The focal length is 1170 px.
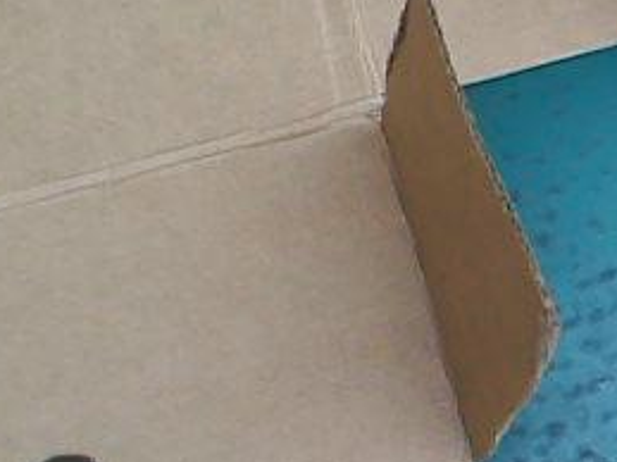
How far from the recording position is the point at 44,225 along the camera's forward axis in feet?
1.04

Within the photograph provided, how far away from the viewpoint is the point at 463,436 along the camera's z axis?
288 millimetres

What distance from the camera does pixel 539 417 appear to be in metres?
0.29

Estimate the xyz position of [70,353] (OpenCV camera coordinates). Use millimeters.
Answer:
(-59, 31, 306)

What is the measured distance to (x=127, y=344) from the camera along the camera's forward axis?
30.5 centimetres

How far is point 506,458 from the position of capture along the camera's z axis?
0.28 m

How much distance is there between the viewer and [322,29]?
32.2cm

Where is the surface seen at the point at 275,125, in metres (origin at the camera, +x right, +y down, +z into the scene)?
(-0.009, -0.028, 0.316)

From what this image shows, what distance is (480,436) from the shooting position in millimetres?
275

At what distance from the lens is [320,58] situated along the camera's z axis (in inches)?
12.59

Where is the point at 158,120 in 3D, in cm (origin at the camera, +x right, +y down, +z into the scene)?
(-3.9, -2.9, 32.1)

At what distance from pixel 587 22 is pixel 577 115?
0.03m

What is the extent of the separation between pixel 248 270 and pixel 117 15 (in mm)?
82

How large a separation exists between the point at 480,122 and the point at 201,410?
10.3 centimetres

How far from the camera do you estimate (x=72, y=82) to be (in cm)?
32.8

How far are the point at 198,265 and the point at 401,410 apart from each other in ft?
0.21
